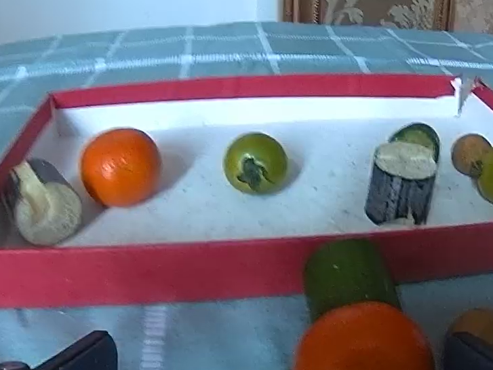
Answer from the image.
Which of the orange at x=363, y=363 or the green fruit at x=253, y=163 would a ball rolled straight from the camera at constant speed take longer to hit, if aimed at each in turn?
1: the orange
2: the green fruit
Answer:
2
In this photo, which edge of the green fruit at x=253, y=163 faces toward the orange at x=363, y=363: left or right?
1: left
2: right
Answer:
2
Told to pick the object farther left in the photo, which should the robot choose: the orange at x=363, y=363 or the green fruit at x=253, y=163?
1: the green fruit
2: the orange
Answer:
1
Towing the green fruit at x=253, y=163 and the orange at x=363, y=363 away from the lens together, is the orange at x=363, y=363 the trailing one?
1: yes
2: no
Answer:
1
